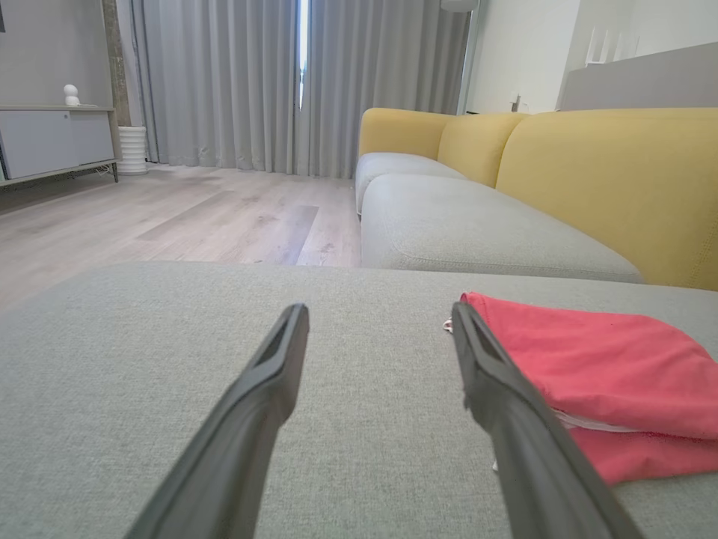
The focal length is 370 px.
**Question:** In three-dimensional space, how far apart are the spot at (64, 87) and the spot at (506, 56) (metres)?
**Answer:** 2.87 m.

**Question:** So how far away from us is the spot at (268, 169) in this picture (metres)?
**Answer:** 3.68 m.

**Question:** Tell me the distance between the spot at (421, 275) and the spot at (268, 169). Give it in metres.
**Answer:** 3.49 m.

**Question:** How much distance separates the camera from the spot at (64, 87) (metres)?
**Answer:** 2.39 m.

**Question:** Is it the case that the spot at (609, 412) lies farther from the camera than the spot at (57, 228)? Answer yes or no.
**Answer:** No.

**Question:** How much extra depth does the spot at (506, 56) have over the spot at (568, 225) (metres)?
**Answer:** 1.41 m.

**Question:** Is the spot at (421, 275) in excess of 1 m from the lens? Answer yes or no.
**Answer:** No.

